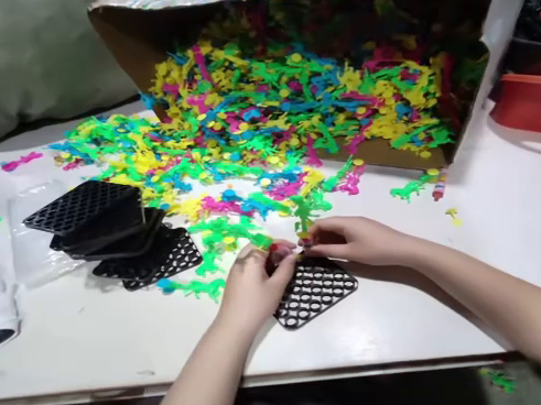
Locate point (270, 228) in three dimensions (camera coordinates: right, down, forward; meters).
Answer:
(0.001, 0.045, 0.454)

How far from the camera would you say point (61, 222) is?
36.1cm

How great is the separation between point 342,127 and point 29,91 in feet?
1.898

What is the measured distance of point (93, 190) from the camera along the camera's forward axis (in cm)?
40.2

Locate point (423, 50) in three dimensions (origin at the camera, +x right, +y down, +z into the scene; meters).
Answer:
(0.217, -0.284, 0.482)

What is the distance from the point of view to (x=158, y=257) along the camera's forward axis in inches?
16.41

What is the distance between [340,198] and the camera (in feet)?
1.549

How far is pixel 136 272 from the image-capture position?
0.399 meters

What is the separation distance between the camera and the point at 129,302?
39.8 centimetres

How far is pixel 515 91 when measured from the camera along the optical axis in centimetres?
49.2

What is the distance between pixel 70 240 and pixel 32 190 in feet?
1.066

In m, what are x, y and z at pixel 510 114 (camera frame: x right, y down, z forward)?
(0.365, -0.176, 0.513)

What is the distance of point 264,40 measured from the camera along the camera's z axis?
0.525 m

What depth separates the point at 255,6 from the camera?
1.797 ft
